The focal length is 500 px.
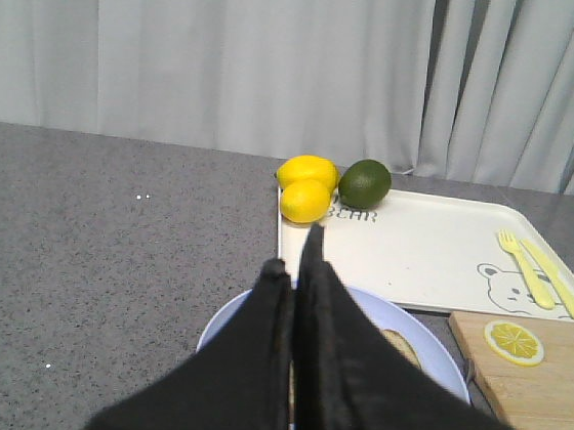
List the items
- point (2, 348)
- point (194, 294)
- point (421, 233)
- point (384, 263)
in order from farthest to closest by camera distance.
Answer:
1. point (421, 233)
2. point (384, 263)
3. point (194, 294)
4. point (2, 348)

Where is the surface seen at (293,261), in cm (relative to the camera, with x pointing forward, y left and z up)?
(58.5, -0.8, -5.4)

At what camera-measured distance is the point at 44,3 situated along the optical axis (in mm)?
683

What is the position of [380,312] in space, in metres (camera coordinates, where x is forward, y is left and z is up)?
(0.498, -0.092, -0.096)

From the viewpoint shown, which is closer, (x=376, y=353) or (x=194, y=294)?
(x=376, y=353)

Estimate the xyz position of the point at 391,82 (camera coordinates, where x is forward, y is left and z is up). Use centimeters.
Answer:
(76.6, -16.2, 20.6)

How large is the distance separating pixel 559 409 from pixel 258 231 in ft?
1.174

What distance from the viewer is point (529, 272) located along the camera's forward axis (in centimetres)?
63.6

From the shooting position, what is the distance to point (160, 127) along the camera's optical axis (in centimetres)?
79.0

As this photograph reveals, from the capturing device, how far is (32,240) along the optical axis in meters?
0.549

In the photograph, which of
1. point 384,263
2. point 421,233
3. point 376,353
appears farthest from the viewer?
point 421,233

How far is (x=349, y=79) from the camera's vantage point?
76.0cm

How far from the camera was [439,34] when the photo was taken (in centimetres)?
73.6

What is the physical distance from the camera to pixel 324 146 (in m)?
0.822

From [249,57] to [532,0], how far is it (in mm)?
423

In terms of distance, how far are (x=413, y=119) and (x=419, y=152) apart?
0.064 m

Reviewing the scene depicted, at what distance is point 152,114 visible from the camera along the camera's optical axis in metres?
0.776

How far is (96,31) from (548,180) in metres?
0.778

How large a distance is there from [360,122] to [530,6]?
299mm

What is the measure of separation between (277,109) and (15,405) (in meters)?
0.532

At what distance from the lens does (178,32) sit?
70.9 centimetres

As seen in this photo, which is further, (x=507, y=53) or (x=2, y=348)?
(x=507, y=53)

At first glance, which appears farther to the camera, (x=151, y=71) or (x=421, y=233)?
(x=151, y=71)
